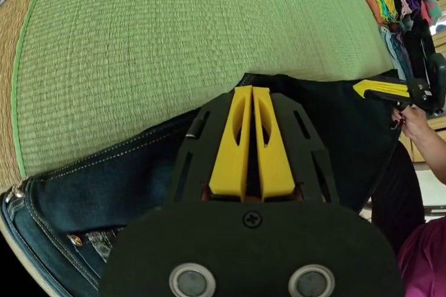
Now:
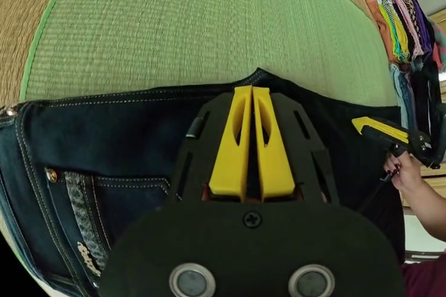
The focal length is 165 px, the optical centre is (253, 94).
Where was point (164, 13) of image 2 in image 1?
[131, 39]
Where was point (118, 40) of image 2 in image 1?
[91, 86]
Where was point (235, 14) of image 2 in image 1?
[211, 16]
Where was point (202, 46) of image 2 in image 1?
[183, 65]
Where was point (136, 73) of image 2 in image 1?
[121, 118]
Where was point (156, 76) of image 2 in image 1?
[142, 114]
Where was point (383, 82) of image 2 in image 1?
[377, 49]
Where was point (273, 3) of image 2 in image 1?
out of view
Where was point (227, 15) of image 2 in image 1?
[202, 20]
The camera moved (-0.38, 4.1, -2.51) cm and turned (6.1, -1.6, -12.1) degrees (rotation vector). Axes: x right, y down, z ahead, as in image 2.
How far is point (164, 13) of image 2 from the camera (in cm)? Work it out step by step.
In image 1: (131, 39)
Lens distortion: too large to triangulate
Depth ≈ 22.9 cm
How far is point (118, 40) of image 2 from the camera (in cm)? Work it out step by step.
In image 1: (91, 86)
Lens distortion: too large to triangulate
Depth ≈ 18.5 cm
